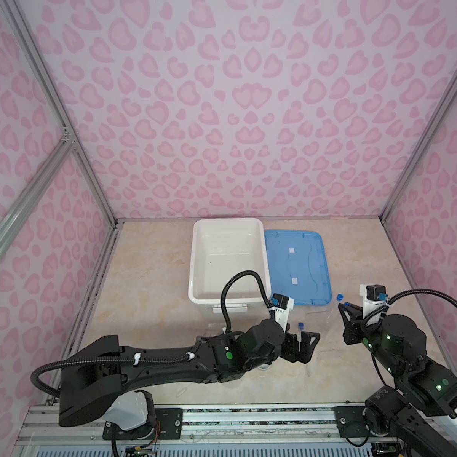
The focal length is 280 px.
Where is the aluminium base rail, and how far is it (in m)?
(287, 430), 0.738 m
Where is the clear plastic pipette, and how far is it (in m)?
(178, 395), 0.803 m
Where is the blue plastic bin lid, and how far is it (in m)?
(298, 270), 1.063 m
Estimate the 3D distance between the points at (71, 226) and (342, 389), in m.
1.014
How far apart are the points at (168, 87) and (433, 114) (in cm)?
84.3
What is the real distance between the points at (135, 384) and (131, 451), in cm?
42.1
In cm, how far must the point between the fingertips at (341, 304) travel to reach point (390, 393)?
22.4
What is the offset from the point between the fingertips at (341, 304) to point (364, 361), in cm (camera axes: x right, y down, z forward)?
11.2, 19.6, 11.8
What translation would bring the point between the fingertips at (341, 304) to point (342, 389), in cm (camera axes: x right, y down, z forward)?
2.7, 25.5, 6.9
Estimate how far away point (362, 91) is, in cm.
87.4
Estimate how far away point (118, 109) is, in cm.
90.9
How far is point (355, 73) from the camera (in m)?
0.838
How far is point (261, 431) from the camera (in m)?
0.739
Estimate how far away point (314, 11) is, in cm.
73.8
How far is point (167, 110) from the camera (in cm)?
91.8
